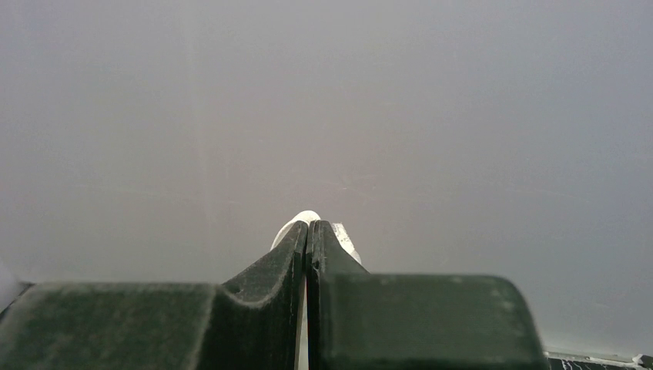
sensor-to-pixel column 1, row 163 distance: 47.4 cm
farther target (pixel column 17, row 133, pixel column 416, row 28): pixel column 17, row 133
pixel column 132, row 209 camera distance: 50.5 cm
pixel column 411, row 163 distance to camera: 43.9 cm
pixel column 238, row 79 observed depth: 39.6 cm
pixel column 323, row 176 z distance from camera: 45.6 cm
